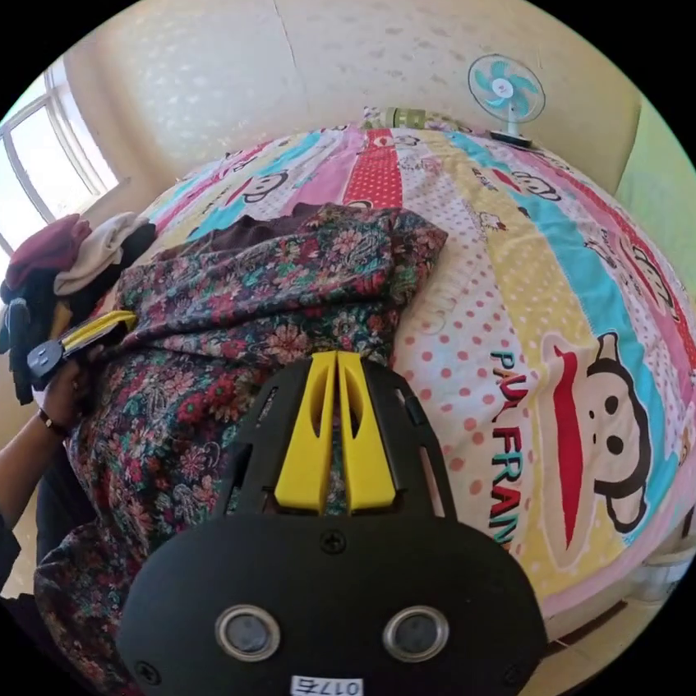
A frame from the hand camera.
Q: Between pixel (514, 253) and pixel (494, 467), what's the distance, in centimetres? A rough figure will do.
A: approx 28 cm
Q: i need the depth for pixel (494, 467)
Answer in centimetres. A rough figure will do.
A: It's about 12 cm away.
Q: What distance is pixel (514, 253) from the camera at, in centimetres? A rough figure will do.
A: 26 cm from the camera.
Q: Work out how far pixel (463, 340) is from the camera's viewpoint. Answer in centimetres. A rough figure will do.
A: Roughly 19 cm from the viewpoint.
